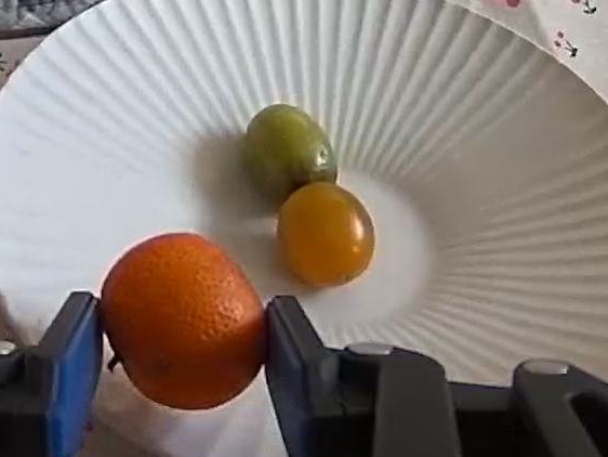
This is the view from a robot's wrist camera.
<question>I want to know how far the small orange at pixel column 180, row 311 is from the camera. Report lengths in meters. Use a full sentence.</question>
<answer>The small orange at pixel column 180, row 311 lies at roughly 0.138 m from the camera.</answer>
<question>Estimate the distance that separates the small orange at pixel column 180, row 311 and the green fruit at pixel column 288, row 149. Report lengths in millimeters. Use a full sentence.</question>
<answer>The green fruit at pixel column 288, row 149 lies at a distance from the small orange at pixel column 180, row 311 of about 123 mm.</answer>
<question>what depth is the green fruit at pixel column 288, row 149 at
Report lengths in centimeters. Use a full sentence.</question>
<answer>Seen from the camera, the green fruit at pixel column 288, row 149 lies at a depth of 25.4 cm.</answer>
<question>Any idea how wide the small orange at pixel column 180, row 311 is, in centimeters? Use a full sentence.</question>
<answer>A grasp on the small orange at pixel column 180, row 311 requires a jaw opening of about 2.7 cm.</answer>
